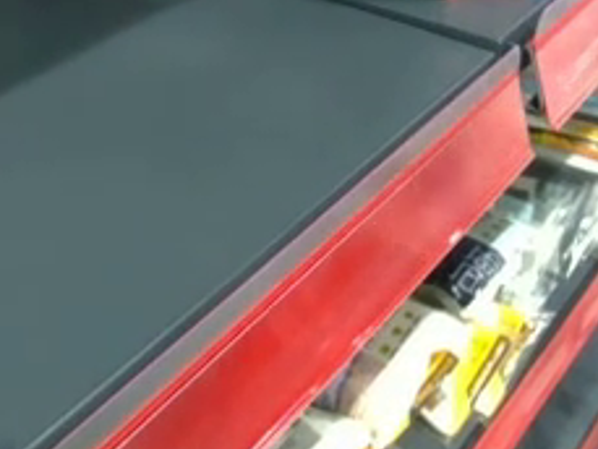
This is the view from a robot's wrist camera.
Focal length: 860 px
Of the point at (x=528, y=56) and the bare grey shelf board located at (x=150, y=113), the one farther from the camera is the point at (x=528, y=56).
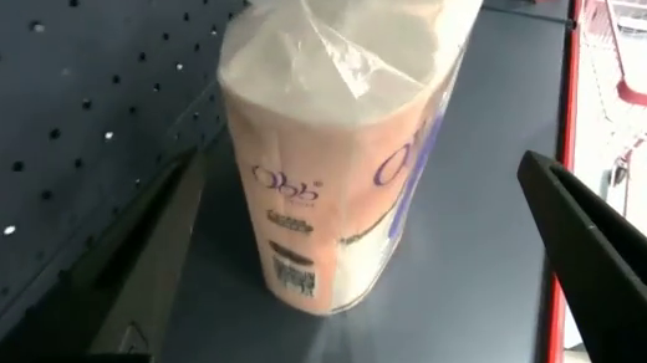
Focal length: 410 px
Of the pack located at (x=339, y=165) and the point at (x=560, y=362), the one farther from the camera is the point at (x=560, y=362).
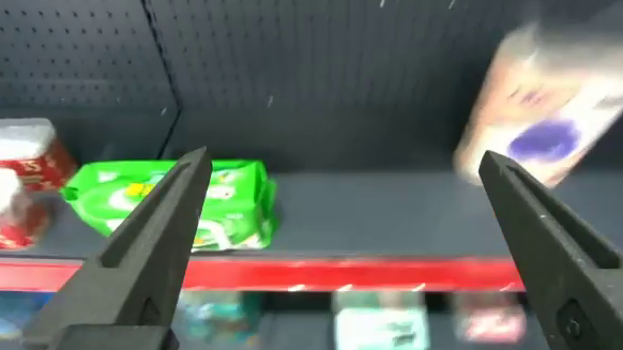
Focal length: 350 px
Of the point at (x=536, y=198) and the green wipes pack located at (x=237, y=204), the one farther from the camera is the green wipes pack located at (x=237, y=204).
